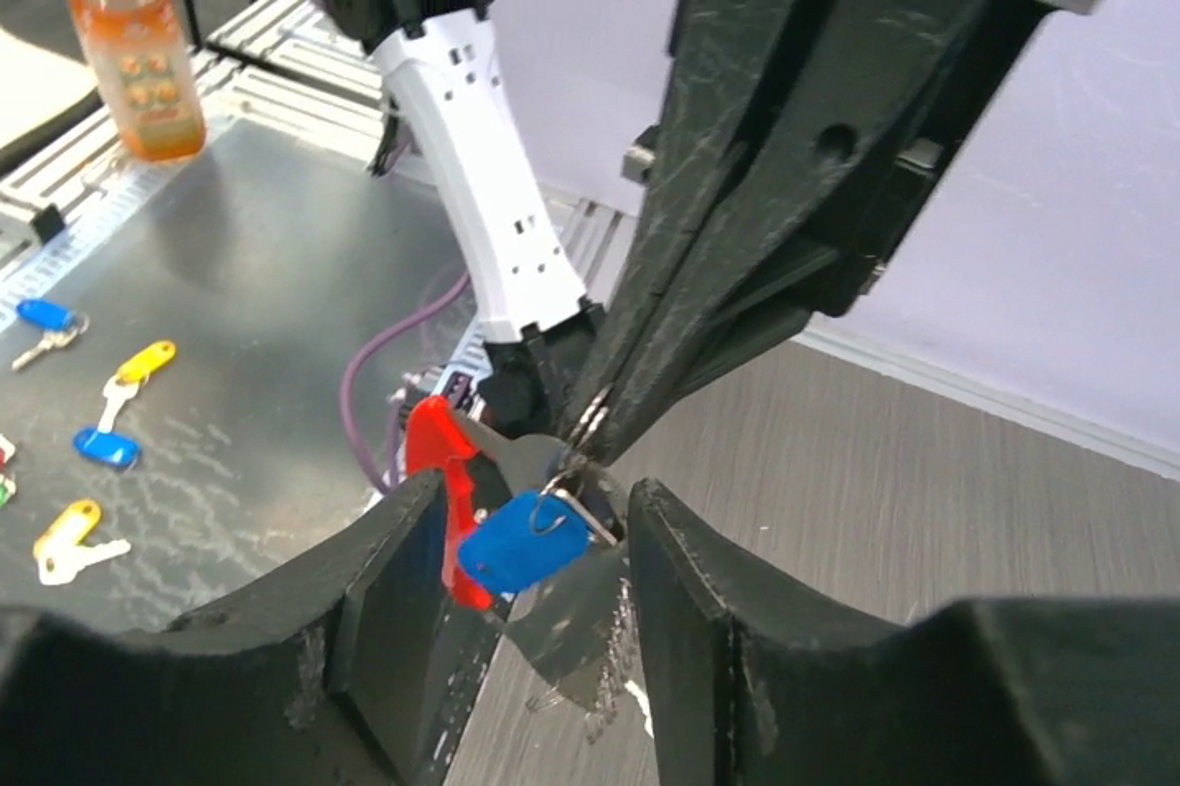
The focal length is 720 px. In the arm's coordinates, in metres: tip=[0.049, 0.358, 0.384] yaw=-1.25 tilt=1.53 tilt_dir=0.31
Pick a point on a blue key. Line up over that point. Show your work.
Blue key: pixel (519, 547)
Spot straight below the gripper: (521, 528)
Offset right in the image ≈ 0.001 m
Offset up in the image ≈ 0.000 m
Image right, in the arm's axes = (cos(yaw), sin(yaw)) = (cos(-1.25), sin(-1.25)) = (0.315, -0.949)
Image up, in the arm's axes = (-sin(yaw), cos(yaw)) = (0.949, 0.315)
Move = offset right × image right + offset up × image up = 0.001 × (0.315, -0.949) + 0.000 × (0.949, 0.315) = (0.000, -0.001) m
Goal = tip + move = (0.049, 0.358) + (0.000, -0.001) = (0.049, 0.357) m
Length of the move = √(0.000² + (-0.001)²) = 0.001 m
Lined up before the move (within 0.02 m)? 0.001 < 0.02, so yes
